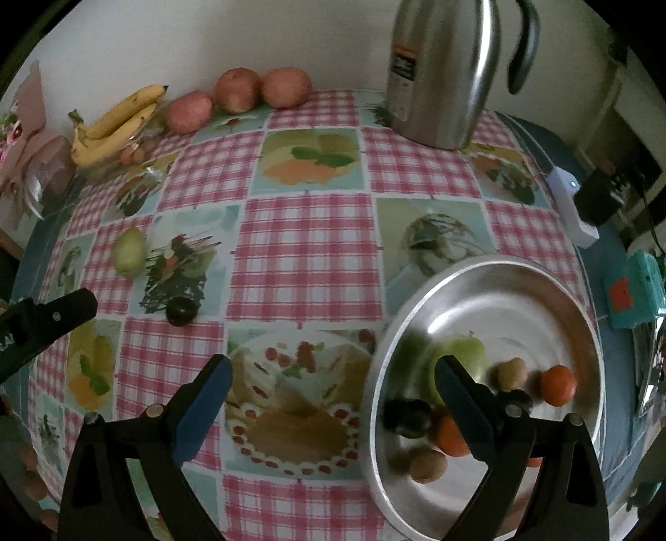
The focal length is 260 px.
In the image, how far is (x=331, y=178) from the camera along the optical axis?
0.796 ft

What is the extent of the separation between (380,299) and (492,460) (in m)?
0.149

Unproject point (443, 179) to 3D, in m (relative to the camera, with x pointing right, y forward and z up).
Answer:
(0.121, 0.241, 0.116)

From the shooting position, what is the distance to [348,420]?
0.532 ft

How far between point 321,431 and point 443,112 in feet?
1.091

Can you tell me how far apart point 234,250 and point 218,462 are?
0.182 m

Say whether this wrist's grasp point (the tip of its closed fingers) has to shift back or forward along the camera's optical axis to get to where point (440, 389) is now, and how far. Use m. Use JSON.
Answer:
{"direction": "back", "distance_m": 0.031}

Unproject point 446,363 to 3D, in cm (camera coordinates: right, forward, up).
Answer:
(4.7, 9.5, -3.2)

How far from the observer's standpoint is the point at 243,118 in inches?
12.14

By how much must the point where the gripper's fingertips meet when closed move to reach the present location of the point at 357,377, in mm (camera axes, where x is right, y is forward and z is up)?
(17, 45, -29)

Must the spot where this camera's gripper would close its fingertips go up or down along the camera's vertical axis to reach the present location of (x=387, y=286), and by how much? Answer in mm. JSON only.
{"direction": "up", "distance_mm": 36}

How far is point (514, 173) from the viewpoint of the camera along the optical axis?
0.248 meters

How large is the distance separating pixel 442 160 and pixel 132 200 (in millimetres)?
401

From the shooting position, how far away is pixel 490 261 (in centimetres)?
16.7

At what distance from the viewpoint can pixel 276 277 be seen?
0.205m

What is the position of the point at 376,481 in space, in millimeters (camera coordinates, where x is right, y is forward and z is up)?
(27, 118, -116)

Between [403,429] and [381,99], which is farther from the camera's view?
[381,99]

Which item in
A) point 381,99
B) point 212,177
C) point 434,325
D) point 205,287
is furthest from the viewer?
point 381,99

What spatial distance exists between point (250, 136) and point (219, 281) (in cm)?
20.5

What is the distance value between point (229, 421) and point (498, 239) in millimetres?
288

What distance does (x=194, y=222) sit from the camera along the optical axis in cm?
23.2

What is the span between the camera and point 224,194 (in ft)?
0.797

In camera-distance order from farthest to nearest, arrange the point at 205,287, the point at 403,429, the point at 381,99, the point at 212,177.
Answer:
the point at 381,99
the point at 212,177
the point at 205,287
the point at 403,429

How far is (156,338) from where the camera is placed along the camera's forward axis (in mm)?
188

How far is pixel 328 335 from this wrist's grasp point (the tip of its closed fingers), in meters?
0.057

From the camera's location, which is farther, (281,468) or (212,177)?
(212,177)

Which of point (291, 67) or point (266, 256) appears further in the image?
point (291, 67)
